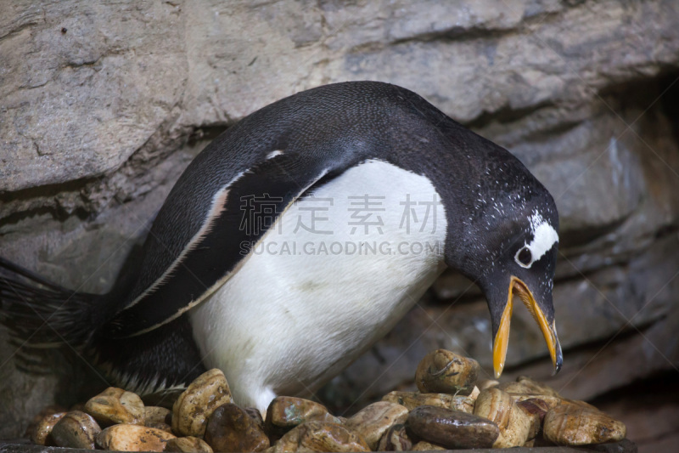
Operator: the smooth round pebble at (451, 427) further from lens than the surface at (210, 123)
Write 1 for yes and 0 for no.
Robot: 0
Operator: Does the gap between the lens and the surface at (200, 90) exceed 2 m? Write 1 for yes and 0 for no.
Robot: 0
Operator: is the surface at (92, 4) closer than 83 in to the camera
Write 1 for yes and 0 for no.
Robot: 1
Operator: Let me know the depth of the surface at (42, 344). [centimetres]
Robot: 109.0 cm
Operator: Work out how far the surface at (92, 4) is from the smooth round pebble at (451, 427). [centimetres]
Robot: 62.1 cm
